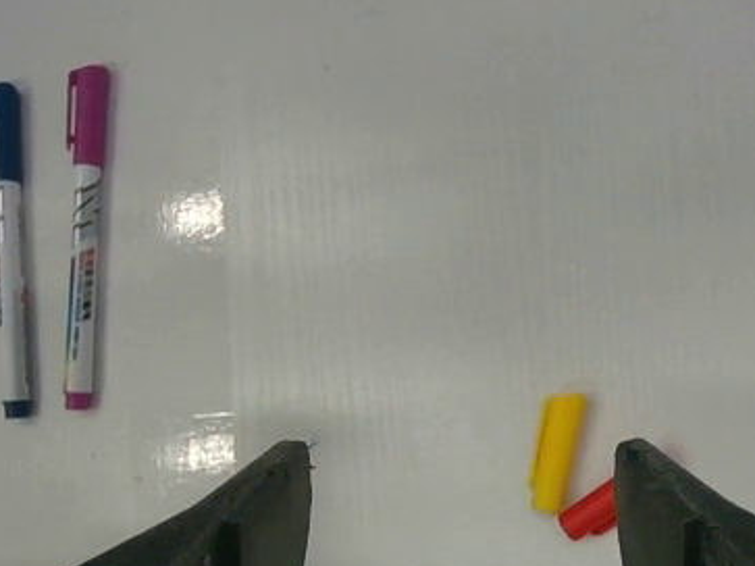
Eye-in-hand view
To switch this shot from landscape to portrait, suppose you rotate it a quarter turn to the right, clockwise. Would the magenta cap near [90, 84] then sit above or below the yellow cap near [562, 413]?
Above
Which is safer from a crop that removes the top part of the photo, the yellow cap near [562, 413] or the red cap near [589, 517]?
The red cap
If you rotated this photo by 180 degrees, would the yellow cap near [562, 413] be the higher of the two, compared with the red cap near [589, 517]?
No
Would sliding the red cap near [589, 517] a little rightward in the image bring it nearer to the magenta cap near [90, 84]?
No
Which way does the red cap near [589, 517] travel if it's shoved outward, away from the photo's middle, right or left?
Right
